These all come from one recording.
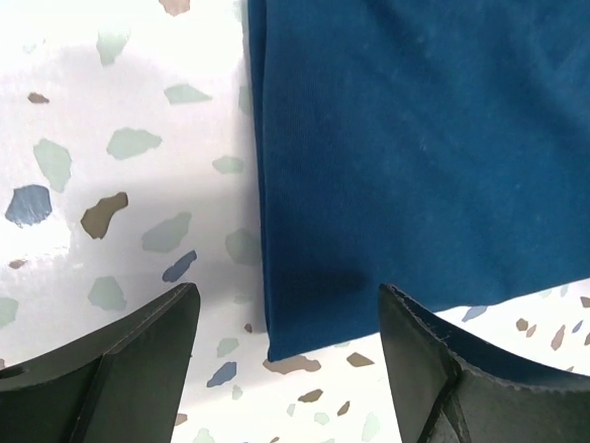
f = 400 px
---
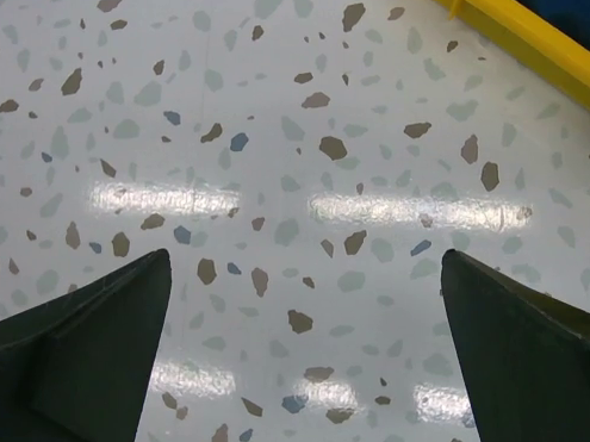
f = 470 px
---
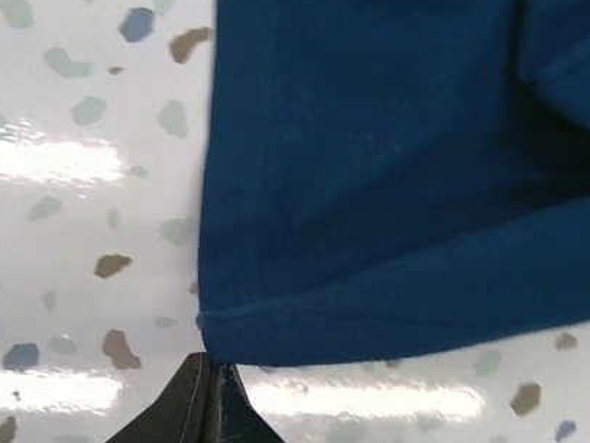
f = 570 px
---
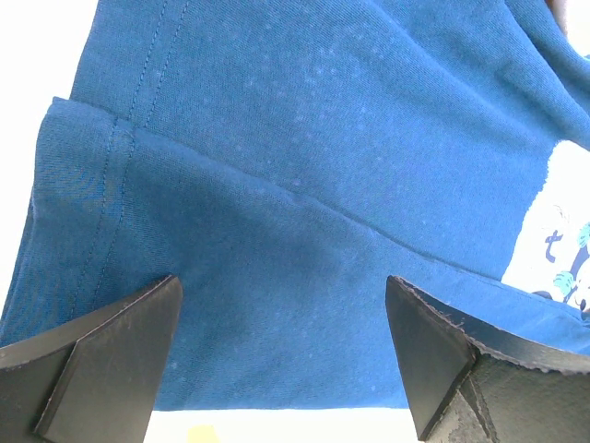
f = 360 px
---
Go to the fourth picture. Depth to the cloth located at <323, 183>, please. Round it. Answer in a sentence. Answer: That's 0.16 m.
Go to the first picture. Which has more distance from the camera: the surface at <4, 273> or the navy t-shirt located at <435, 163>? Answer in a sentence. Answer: The more distant is the navy t-shirt located at <435, 163>.
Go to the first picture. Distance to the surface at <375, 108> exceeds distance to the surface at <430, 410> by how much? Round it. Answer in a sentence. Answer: The surface at <375, 108> is 0.07 m farther back.
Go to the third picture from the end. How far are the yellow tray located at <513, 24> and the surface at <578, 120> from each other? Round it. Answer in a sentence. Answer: The distance is about 0.10 m.
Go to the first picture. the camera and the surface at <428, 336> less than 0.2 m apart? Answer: yes
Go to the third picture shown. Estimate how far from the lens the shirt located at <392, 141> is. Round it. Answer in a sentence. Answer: I'd say 0.25 m.
